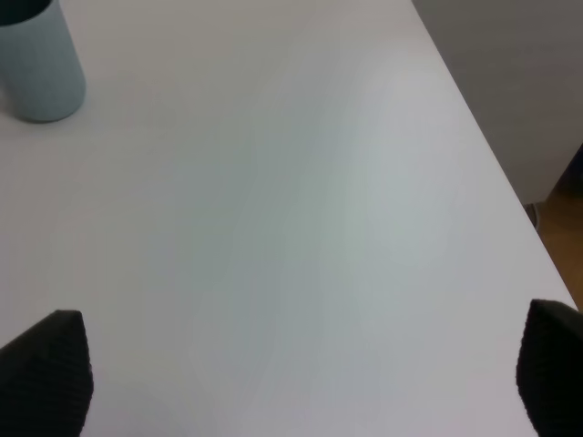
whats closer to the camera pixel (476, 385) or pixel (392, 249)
pixel (476, 385)
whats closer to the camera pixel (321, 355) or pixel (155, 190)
pixel (321, 355)
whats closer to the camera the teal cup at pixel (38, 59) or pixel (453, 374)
pixel (453, 374)
